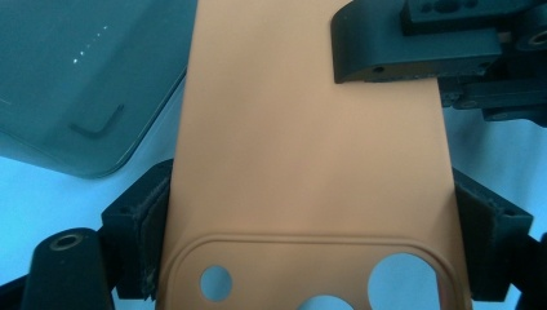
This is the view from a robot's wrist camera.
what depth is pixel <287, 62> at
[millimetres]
Pixel <287, 62> sits about 78 millimetres away.
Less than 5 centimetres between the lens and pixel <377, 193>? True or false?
False.
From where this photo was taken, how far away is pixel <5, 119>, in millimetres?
It's roughly 142 millimetres from the lens.
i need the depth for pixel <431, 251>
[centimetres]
6.5 centimetres, roughly.
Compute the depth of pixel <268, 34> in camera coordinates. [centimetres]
Around 8.0 centimetres.
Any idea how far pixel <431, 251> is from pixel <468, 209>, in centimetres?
1.3 centimetres or so.
